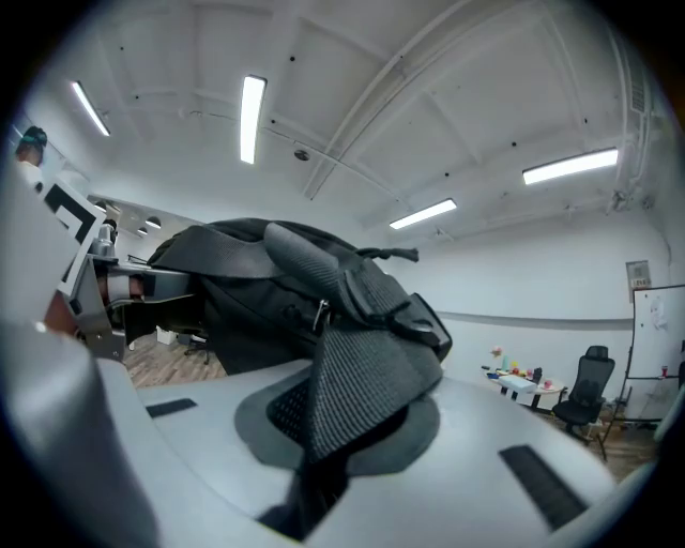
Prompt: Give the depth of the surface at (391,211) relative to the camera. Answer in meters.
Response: 3.419 m or so.

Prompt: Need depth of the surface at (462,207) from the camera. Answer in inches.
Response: Depth: 98.4 in.

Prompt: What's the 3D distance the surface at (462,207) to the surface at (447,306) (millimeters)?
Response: Just about 2042 mm.

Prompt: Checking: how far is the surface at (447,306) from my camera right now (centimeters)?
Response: Maybe 309.4 cm.

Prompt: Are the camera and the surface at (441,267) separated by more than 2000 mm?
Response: Yep.

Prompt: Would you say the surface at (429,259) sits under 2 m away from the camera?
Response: Nope.

